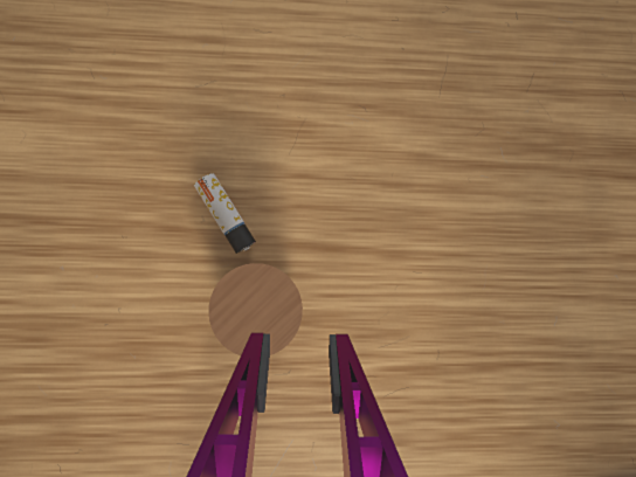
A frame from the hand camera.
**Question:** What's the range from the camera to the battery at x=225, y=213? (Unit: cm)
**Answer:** Roughly 29.3 cm from the viewpoint.

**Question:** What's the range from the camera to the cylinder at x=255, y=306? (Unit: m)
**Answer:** Its depth is about 0.242 m.

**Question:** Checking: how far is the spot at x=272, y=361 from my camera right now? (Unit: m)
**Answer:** About 0.305 m.

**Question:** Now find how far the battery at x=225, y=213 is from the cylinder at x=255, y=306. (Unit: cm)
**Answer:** About 7.5 cm, straight-line.

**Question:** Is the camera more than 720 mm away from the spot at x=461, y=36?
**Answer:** no

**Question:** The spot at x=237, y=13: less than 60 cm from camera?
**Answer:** yes

